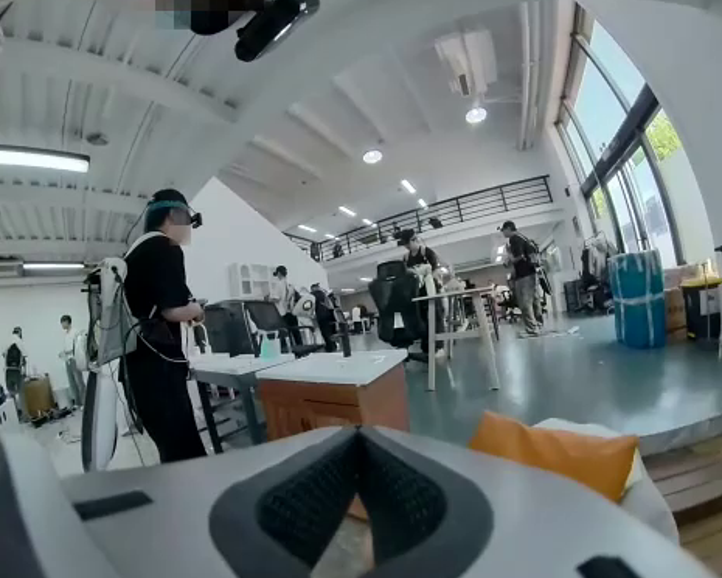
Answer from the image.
more distant: the surface at 531,421 or the surface at 415,162:
The surface at 415,162.
nearest to cam (the surface at 469,348|the surface at 215,230):
The surface at 469,348.
shallower of the surface at 218,268 and the surface at 261,278:
The surface at 218,268.
the surface at 461,151 depth value:
601 cm.
true distance the surface at 531,421 to the surface at 469,348:
213 cm.
